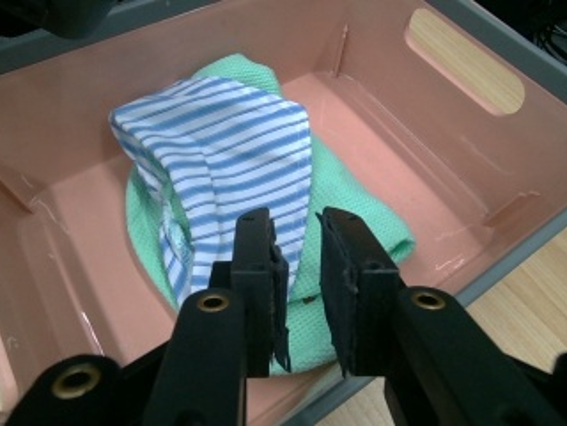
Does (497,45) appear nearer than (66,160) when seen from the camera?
Yes

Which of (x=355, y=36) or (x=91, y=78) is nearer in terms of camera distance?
(x=91, y=78)

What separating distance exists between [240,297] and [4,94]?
0.590ft

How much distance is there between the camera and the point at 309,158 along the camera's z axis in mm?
213

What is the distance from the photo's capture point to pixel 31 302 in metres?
0.187

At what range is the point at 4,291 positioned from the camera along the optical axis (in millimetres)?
167

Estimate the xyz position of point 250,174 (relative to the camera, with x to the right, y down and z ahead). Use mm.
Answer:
(-19, -21, 215)

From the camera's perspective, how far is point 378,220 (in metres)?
0.202

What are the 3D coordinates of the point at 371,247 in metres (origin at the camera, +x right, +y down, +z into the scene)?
(0.018, 0.007, 0.083)

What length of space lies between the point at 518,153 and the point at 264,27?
0.165 meters

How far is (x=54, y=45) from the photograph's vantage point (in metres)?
0.175

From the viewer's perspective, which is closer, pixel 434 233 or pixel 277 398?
pixel 277 398

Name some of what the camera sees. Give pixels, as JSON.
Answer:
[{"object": "green cloth", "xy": [369, 215]}]

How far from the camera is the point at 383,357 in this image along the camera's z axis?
7.6 cm

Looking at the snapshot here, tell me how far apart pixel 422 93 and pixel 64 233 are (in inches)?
9.23

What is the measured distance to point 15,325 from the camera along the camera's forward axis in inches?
6.27

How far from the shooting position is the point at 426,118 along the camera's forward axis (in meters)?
0.255

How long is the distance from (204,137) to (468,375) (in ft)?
0.619
